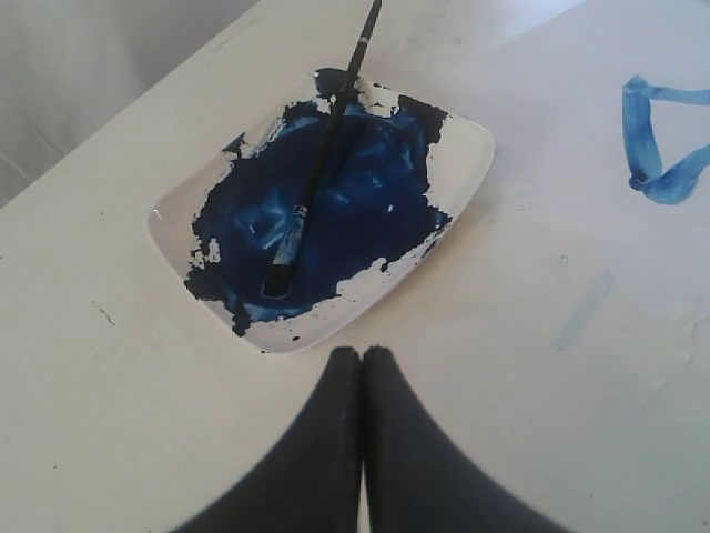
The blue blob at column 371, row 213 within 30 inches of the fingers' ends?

Yes

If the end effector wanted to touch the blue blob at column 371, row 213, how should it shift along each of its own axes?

Right 1.2 centimeters, then down 5.2 centimeters, then forward 28.9 centimeters

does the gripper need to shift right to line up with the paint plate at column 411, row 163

Yes

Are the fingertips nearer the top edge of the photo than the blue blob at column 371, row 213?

No

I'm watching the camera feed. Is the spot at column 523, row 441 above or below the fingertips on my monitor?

Below

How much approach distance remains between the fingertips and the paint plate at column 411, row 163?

31.6 centimeters

